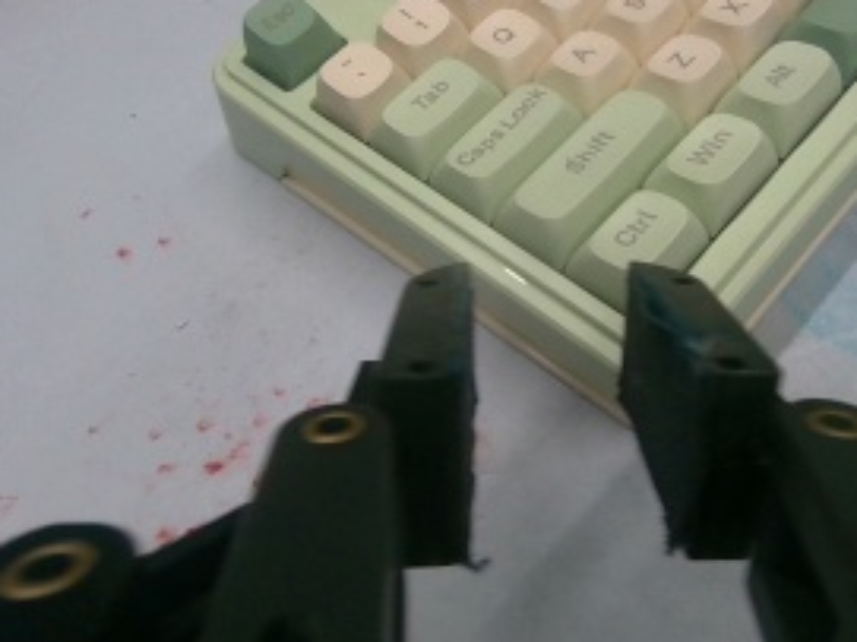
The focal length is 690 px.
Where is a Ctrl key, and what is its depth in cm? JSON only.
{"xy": [653, 232], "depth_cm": 12.5}
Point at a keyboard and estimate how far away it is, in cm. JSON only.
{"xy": [542, 134], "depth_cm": 14.0}
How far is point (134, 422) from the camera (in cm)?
16.2
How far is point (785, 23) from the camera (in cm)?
14.7
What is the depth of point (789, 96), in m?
0.134
